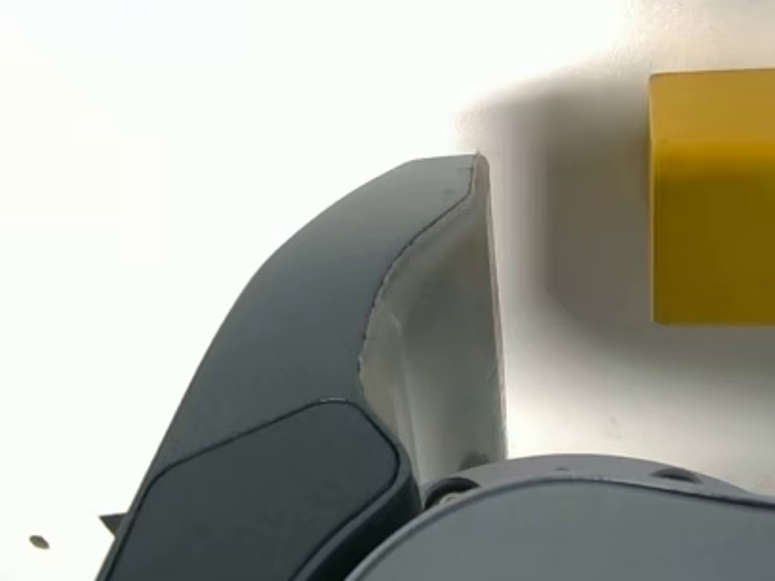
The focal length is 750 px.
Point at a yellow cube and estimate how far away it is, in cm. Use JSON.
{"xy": [766, 155], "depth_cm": 12.9}
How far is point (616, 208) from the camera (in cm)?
18.5
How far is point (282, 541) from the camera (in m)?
0.062
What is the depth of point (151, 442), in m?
0.263
